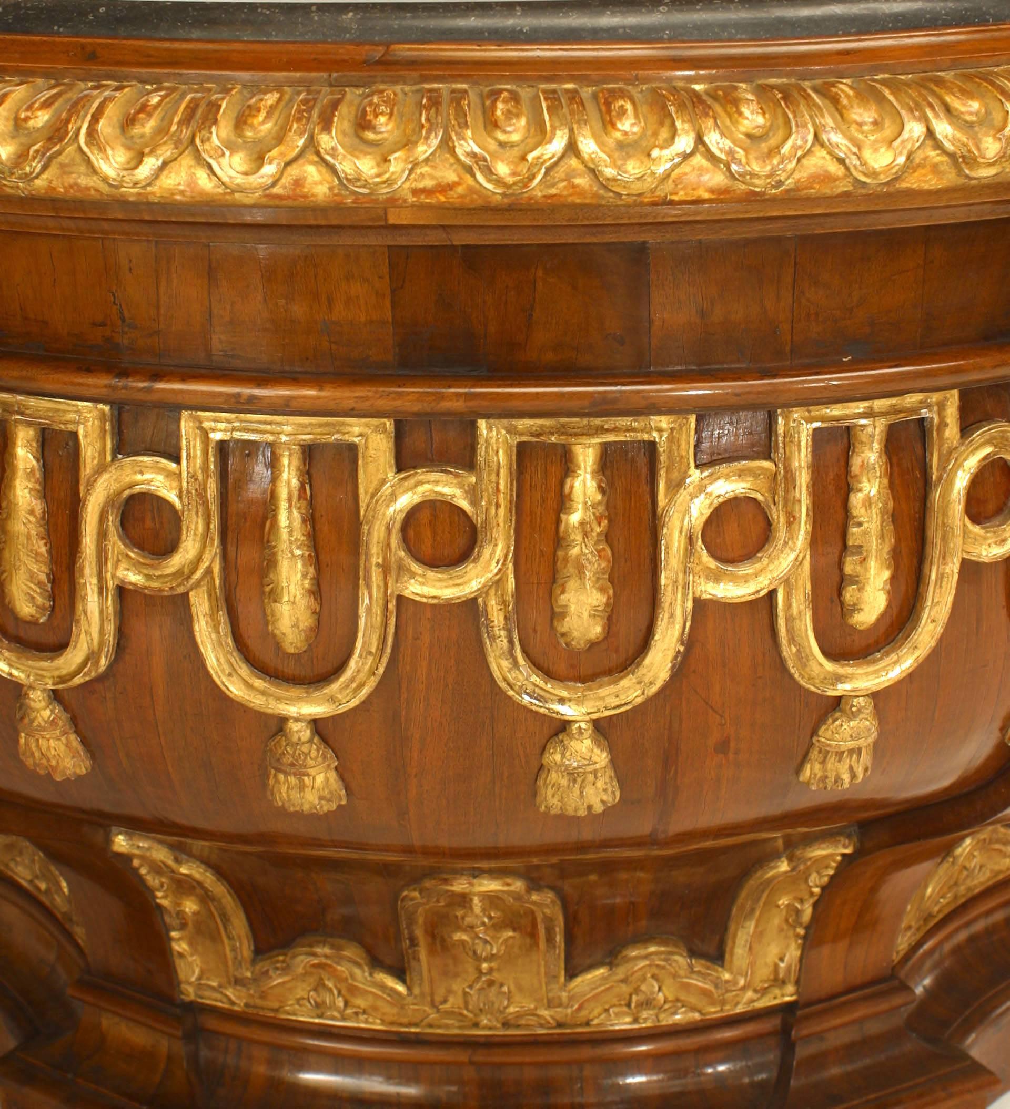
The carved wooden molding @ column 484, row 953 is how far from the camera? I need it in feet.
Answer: 5.4 feet
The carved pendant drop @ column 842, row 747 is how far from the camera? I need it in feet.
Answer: 5.0 feet
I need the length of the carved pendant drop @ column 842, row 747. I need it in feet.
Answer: 0.2 feet
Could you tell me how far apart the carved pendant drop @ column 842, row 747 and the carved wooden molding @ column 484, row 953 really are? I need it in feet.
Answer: 0.9 feet
